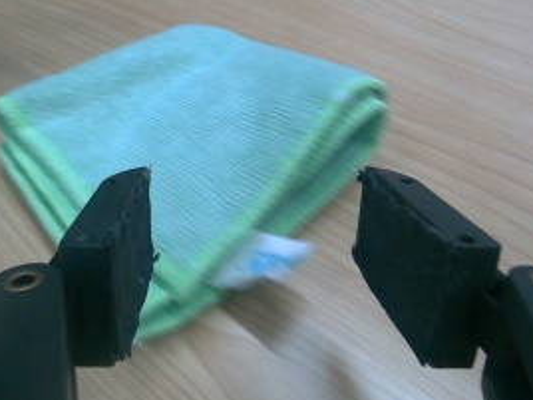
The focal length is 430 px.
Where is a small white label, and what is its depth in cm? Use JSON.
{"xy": [269, 255], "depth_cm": 13.6}
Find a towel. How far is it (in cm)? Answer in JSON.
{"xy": [249, 120], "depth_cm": 16.4}
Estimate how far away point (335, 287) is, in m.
0.143
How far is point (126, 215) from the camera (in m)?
0.080
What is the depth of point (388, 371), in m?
0.124
